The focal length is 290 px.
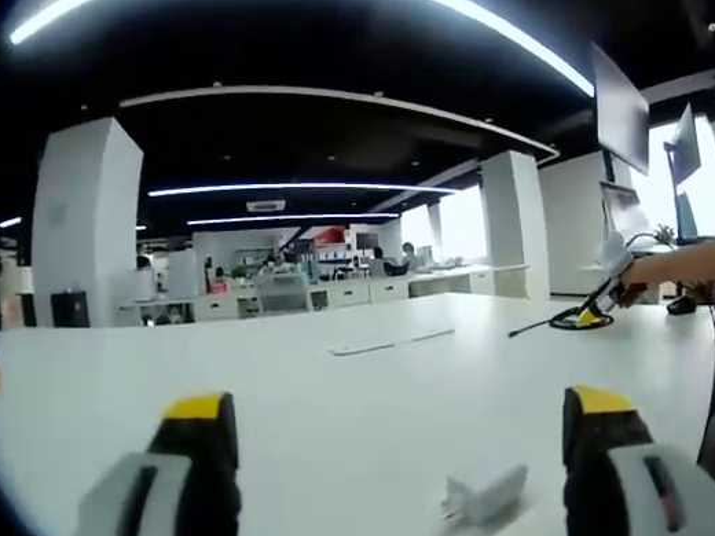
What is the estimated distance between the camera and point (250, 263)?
20.256 ft

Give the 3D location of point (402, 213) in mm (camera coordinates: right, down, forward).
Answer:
(1034, -1274, 6663)

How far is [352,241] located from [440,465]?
19.430 feet

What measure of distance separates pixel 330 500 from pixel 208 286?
2869mm

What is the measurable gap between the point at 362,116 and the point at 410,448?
3.63 meters

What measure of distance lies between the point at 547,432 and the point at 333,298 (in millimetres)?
2378

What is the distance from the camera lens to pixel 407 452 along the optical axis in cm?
22.7

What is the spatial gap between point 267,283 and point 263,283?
3.5cm

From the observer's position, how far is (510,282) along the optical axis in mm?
3831

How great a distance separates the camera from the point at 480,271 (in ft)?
10.41

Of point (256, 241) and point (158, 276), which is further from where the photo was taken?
point (256, 241)

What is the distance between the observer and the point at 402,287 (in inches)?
109.31

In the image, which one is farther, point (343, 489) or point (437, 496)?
point (343, 489)

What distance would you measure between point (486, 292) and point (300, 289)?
2.20 metres

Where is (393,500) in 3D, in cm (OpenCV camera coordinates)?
(2.0, 17.4, 16.4)

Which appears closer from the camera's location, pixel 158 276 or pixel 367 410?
pixel 367 410

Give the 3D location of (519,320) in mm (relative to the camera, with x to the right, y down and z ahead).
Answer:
(405, 138, 644)

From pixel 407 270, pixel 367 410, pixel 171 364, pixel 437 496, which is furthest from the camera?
pixel 407 270

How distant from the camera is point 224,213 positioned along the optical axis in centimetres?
591.2

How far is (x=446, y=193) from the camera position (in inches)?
240.43

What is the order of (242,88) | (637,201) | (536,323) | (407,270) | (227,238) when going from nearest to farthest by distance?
(536,323) → (637,201) → (242,88) → (407,270) → (227,238)

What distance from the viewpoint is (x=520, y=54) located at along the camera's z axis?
1.92 m

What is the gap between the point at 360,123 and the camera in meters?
3.40
